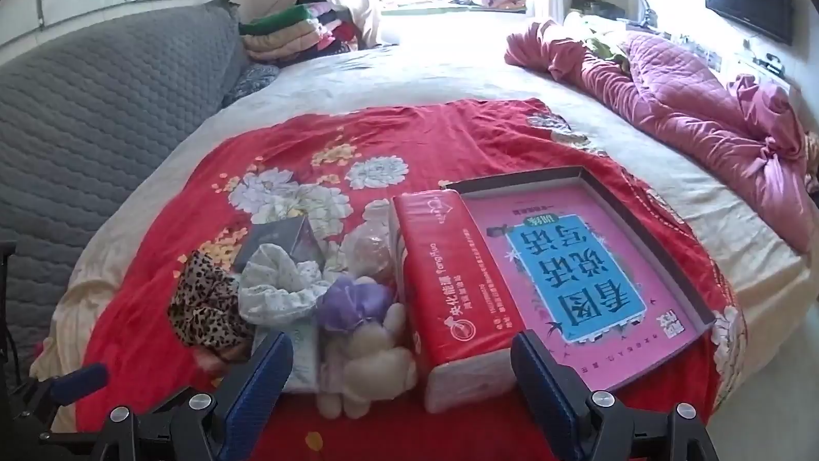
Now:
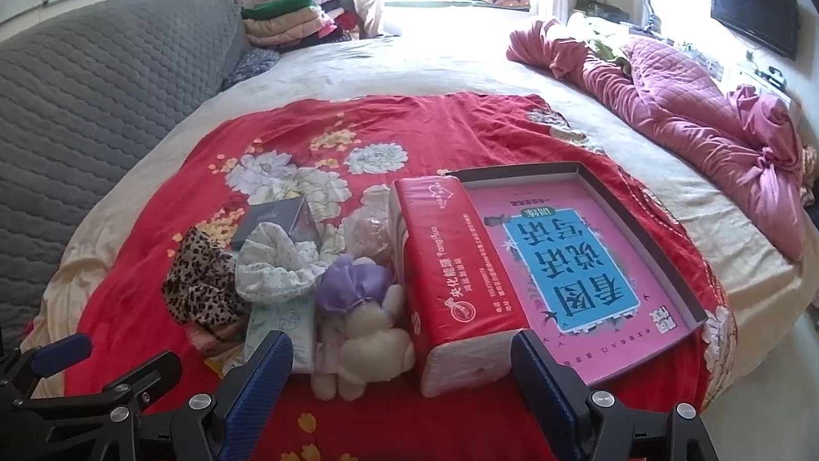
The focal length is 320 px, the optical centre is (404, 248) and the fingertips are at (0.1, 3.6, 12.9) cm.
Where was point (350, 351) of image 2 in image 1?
[353, 371]
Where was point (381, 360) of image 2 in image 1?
[384, 379]
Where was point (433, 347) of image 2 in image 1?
[434, 367]
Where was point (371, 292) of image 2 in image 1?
[372, 312]
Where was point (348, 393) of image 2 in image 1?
[353, 411]
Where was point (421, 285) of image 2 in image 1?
[421, 304]
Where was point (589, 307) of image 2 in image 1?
[595, 316]
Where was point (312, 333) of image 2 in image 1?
[316, 353]
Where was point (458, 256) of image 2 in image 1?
[457, 273]
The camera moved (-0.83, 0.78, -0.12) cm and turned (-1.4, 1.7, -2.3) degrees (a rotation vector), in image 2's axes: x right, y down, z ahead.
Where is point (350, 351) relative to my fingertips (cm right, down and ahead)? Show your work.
Match in image 1: (353, 371)
Lens distortion: too large to triangulate
Estimated depth ≈ 22.6 cm
Right of the camera ≈ -4.0 cm
Down from the camera ≈ 7.7 cm
From the fingertips = (right, down, depth) − fingertips = (-4.0, 7.7, 22.6) − (0.1, 3.6, 12.9) = (-4.1, 4.1, 9.7) cm
Between the fingers? no
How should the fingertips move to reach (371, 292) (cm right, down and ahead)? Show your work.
Match in image 1: (372, 312)
Lens distortion: small
Corrected for the turn = (372, 312) rotated by (1.4, -1.7, 2.3) degrees = (360, 303)
Shift in x = 360 − 371 = -11 px
Pixels from centre = 360 − 404 = -44 px
Depth = (focal length × move right − pixels from centre × move ahead) / shift = (320 × (-0.83) − (-44) × (-0.12)) / (-11) = (-265.6 − 5.28) / (-11) = -270.88 / (-11) = 24.6 cm
Right of the camera = (x − centre x) × depth / focal length = (371 − 404) × 24.6 / 320 = -2.5 cm
Down from the camera = (y − centre y) × depth / focal length = (292 − 248) × 24.6 / 320 = 3.4 cm
From the fingertips = (right, down, depth) − fingertips = (-2.5, 3.4, 24.6) − (0.1, 3.6, 12.9) = (-2.6, -0.2, 11.7) cm
Between the fingers? no
